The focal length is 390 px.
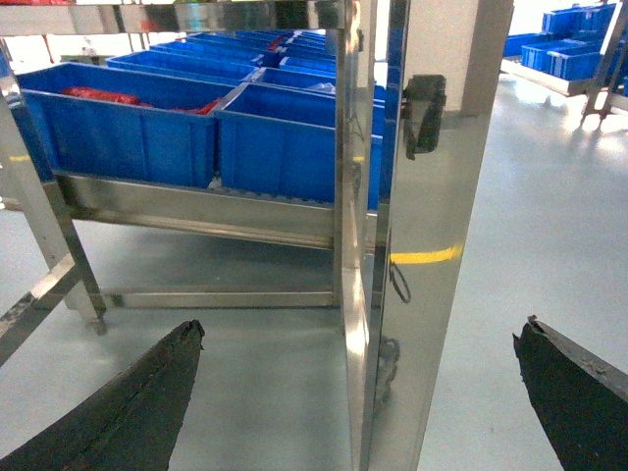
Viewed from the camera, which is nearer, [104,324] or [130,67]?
[104,324]

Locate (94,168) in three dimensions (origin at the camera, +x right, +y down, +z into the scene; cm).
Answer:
(-49.7, -16.8, 86.6)

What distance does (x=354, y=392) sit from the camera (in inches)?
21.74

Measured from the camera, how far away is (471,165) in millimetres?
167

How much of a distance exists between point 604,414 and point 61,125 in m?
0.989

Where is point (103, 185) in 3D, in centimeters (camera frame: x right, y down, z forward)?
(-46.2, -12.5, 83.8)

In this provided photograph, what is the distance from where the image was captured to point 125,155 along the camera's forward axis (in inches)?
33.39

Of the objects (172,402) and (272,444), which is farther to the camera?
(272,444)

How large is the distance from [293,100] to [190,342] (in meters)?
1.101

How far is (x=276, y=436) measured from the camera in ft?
2.284

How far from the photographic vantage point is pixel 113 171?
86.9cm

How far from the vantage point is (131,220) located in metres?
0.890

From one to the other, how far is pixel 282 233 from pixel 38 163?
0.477 metres

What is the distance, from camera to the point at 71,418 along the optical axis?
0.070m

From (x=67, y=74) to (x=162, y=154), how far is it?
1.489ft

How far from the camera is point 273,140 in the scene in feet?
2.745

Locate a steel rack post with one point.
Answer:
(411, 294)

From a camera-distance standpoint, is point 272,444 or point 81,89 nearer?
point 272,444
